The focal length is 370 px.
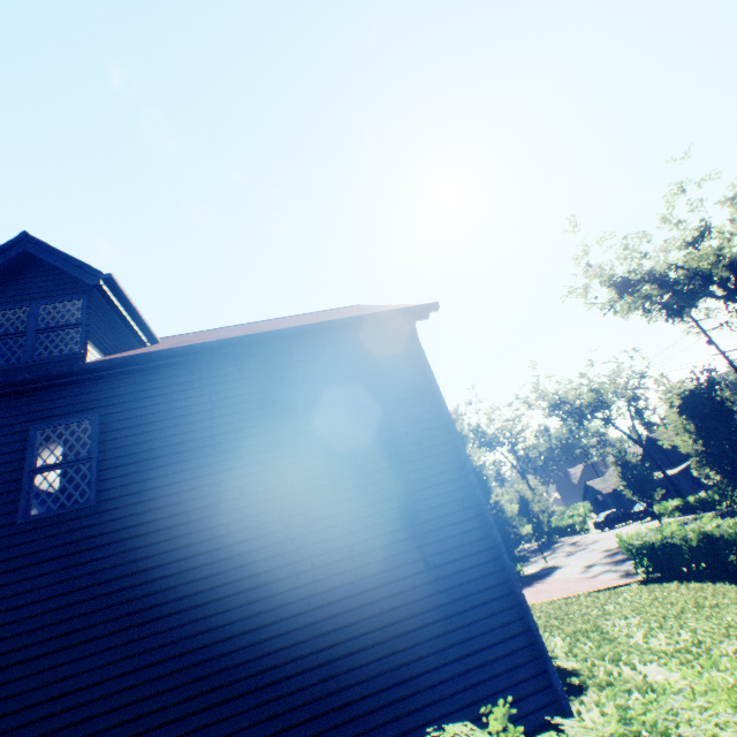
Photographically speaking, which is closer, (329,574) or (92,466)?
(329,574)

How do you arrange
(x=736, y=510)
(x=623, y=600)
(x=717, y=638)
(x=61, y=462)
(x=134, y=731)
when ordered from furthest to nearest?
(x=736, y=510) > (x=623, y=600) > (x=717, y=638) > (x=61, y=462) > (x=134, y=731)

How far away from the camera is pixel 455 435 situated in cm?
675

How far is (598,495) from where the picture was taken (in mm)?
54719

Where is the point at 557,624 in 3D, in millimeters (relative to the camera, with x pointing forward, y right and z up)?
(8656, 4450, -6019)

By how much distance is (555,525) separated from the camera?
47.6 meters

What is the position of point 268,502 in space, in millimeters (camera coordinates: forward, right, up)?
(6016, -1626, -2190)

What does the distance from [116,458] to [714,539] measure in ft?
61.7

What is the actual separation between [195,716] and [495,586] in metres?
4.43

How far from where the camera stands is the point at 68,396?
21.5 feet

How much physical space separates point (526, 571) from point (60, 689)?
29.7 metres

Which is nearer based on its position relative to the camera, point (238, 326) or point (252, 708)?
point (252, 708)

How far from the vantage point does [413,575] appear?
5.70 meters

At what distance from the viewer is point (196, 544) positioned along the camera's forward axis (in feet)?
18.5

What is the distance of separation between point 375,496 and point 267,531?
181 cm

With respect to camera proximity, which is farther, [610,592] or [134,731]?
[610,592]

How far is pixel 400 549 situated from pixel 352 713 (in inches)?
81.2

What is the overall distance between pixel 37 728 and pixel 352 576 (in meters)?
4.15

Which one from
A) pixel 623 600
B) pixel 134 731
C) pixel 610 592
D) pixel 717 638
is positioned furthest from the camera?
pixel 610 592

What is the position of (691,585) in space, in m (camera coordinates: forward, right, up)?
(12.52, 10.98, -7.38)

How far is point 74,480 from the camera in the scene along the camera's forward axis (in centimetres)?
626

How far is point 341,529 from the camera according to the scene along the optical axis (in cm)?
592

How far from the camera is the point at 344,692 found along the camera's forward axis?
16.2 feet
